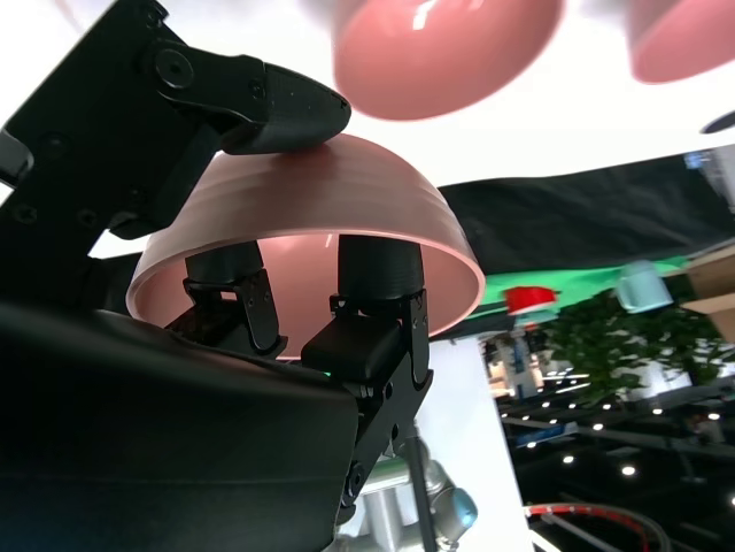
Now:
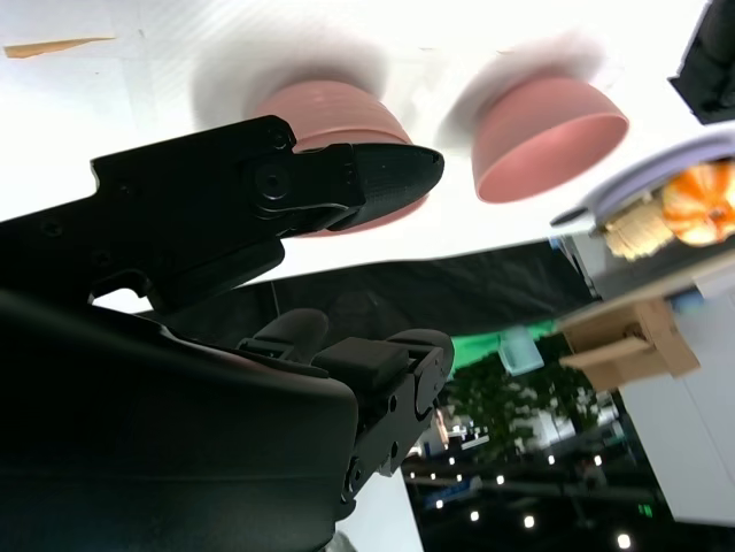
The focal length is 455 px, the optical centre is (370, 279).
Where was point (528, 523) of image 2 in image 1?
[628, 472]
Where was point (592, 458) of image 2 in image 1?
[707, 413]
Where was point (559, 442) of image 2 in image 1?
[669, 394]
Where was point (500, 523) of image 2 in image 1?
[596, 469]
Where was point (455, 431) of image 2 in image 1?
[551, 376]
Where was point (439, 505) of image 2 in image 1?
[531, 446]
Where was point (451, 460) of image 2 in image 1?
[546, 404]
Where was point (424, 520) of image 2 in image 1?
[517, 458]
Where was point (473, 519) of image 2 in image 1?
[567, 462]
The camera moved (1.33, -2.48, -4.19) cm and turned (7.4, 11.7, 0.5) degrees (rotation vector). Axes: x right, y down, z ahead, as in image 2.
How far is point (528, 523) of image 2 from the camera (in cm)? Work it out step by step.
In image 1: (628, 472)
Lens distortion: small
Corrected for the turn = (628, 472) rotated by (-7.4, -11.7, -0.5) degrees = (530, 522)
Disparity in x = 530 - 528 = 2 px, too small to triangulate
Depth by eye: about 437.3 cm
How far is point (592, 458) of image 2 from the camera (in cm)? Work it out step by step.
In image 1: (707, 413)
Lens distortion: small
Corrected for the turn = (707, 413) rotated by (-7.4, -11.7, -0.5) degrees = (593, 457)
Disparity in x = 593 - 592 = 1 px, too small to triangulate
Depth by eye: about 429.6 cm
